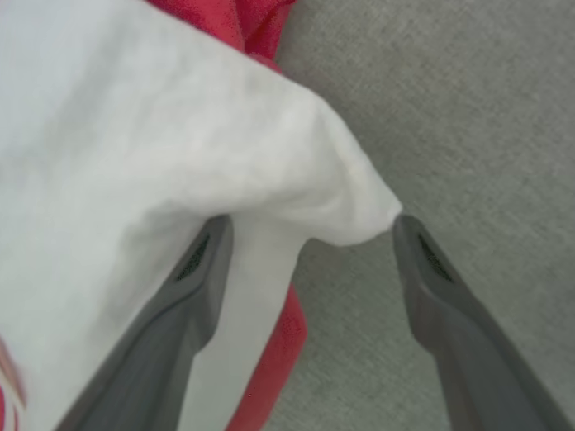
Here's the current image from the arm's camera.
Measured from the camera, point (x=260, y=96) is 9.8 centimetres away.
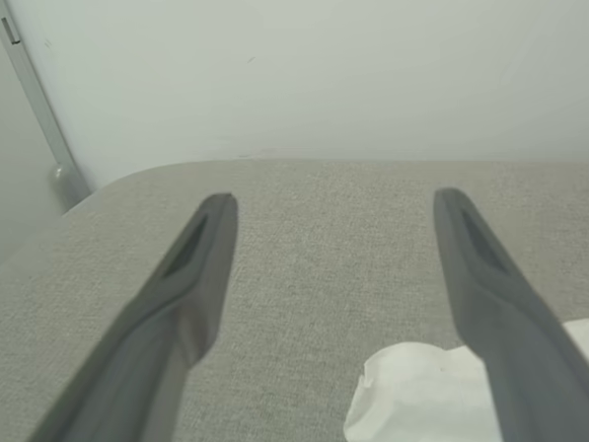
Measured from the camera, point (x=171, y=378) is 8.0 centimetres away.
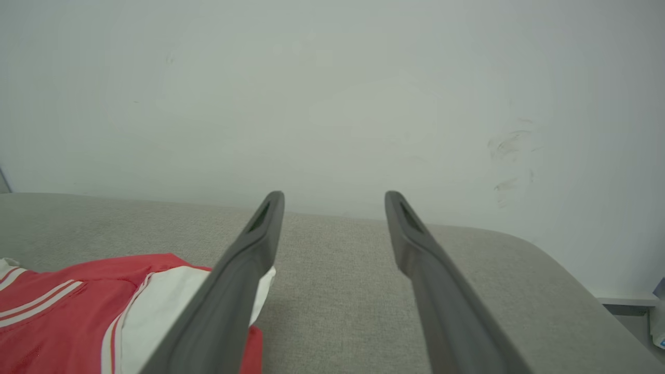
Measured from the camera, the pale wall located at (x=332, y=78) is 52.6 centimetres away.
